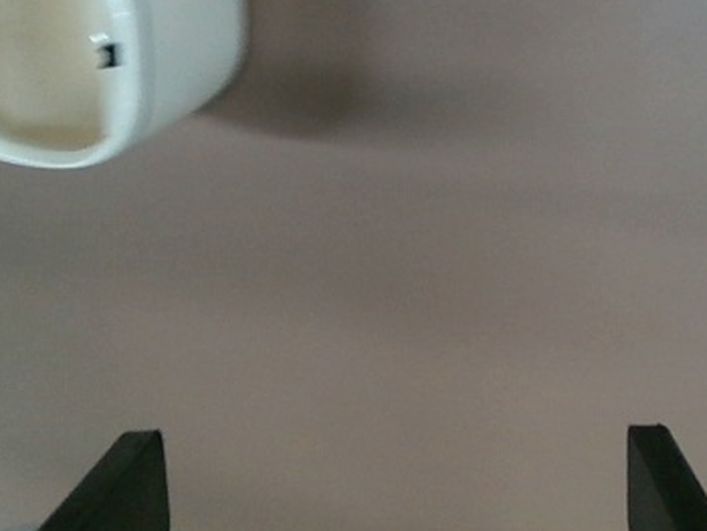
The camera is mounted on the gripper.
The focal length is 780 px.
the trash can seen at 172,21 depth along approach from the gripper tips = 0.260 meters.
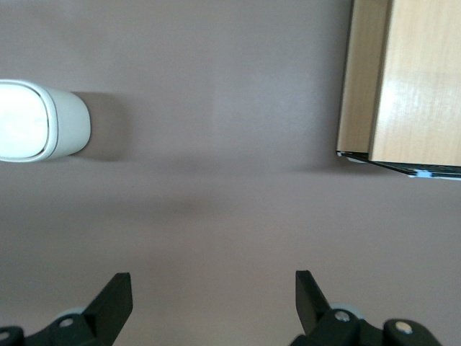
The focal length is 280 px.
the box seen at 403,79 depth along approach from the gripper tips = 0.258 meters.
